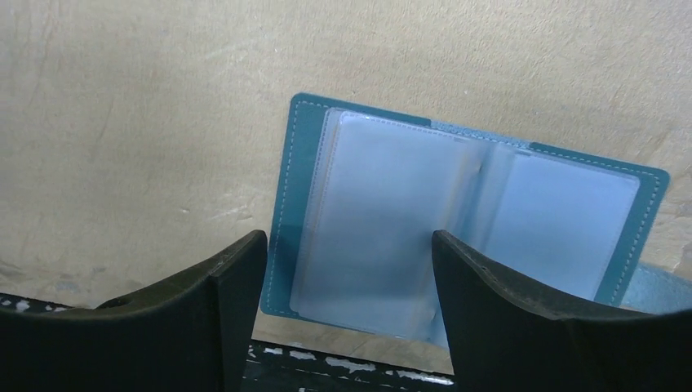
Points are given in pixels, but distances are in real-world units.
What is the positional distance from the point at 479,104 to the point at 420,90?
25mm

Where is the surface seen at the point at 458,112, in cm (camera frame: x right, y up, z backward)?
(4.4, 3.8, -14.9)

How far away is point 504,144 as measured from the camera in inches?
5.85

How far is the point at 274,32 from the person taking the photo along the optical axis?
0.144m

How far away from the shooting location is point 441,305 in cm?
13.4

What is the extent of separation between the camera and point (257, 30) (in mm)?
144

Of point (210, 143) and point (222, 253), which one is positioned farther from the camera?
point (210, 143)

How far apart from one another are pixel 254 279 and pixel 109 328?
7.7 centimetres

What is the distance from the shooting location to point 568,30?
0.139 metres

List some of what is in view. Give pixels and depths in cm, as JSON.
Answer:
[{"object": "card holder", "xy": [458, 216], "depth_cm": 15.3}]

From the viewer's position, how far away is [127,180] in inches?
6.40

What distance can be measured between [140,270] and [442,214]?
148 mm

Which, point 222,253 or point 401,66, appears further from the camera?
point 401,66

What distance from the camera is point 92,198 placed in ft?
0.543

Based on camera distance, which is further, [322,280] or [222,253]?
[322,280]

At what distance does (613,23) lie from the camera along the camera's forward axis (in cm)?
13.8

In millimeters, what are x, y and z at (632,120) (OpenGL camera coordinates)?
(117, 34, -147)

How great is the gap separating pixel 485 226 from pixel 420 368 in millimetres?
83
